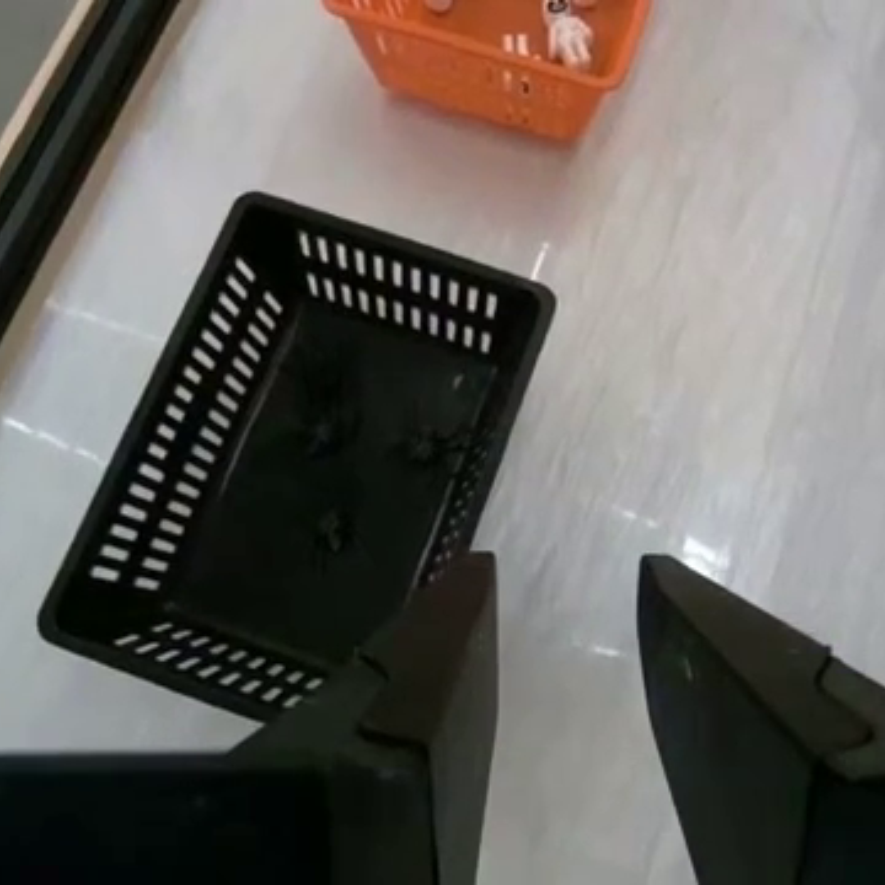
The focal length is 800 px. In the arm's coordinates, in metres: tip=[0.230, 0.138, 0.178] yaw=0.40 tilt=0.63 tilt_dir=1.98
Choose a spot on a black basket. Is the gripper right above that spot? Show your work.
Black basket: at (298, 487)
Spot straight below the gripper: (532, 645)
Gap right in the image ≈ -0.085 m
Gap up in the image ≈ 0.056 m
Image right, in the arm's axes = (cos(yaw), sin(yaw)) = (cos(0.40), sin(0.40)) = (0.921, 0.389)
Image up, in the arm's axes = (-sin(yaw), cos(yaw)) = (-0.389, 0.921)
Move = gap right × image right + gap up × image up = -0.085 × (0.921, 0.389) + 0.056 × (-0.389, 0.921) = (-0.100, 0.019) m
Target = tip + move = (0.230, 0.138) + (-0.100, 0.019) = (0.130, 0.157) m
Length of the move = √((-0.100)² + 0.019²) = 0.102 m
Lined up (within 0.02 m)? 0.102 ≥ 0.02, so no
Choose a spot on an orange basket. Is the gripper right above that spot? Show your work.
Orange basket: at (456, 57)
Spot straight below the gripper: (532, 645)
Gap right in the image ≈ -0.027 m
Gap up in the image ≈ 0.205 m
Image right, in the arm's axes = (cos(yaw), sin(yaw)) = (cos(0.40), sin(0.40)) = (0.921, 0.389)
Image up, in the arm's axes = (-sin(yaw), cos(yaw)) = (-0.389, 0.921)
Move = gap right × image right + gap up × image up = -0.027 × (0.921, 0.389) + 0.205 × (-0.389, 0.921) = (-0.105, 0.178) m
Target = tip + move = (0.230, 0.138) + (-0.105, 0.178) = (0.125, 0.316) m
Length of the move = √((-0.105)² + 0.178²) = 0.207 m
Lined up (within 0.02 m)? 0.207 ≥ 0.02, so no
